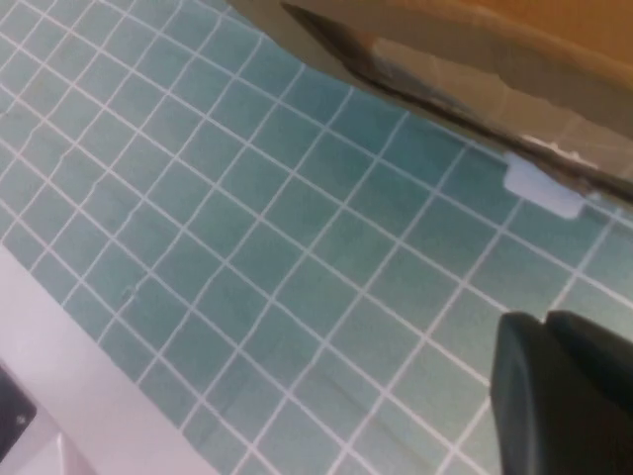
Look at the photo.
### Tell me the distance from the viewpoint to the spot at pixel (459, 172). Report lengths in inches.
Close to 15.6 in.

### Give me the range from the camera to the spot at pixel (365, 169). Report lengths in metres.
It's roughly 0.421 m from the lens.

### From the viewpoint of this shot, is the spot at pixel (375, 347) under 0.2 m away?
No

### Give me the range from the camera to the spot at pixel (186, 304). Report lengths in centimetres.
Roughly 42.8 cm.

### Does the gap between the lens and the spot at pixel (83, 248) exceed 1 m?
No

